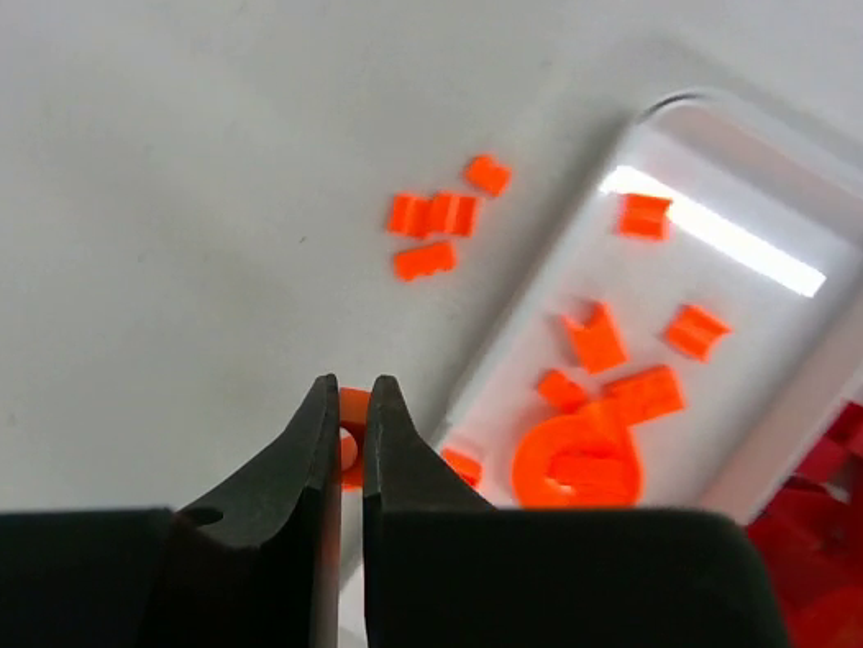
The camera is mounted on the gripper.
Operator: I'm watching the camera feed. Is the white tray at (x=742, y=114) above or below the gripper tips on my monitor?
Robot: Above.
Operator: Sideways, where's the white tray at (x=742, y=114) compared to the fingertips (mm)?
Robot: Right 137 mm.
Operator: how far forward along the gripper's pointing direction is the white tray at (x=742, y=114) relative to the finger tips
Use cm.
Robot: 12.3 cm.
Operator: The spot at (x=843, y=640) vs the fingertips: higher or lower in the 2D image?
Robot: Lower.
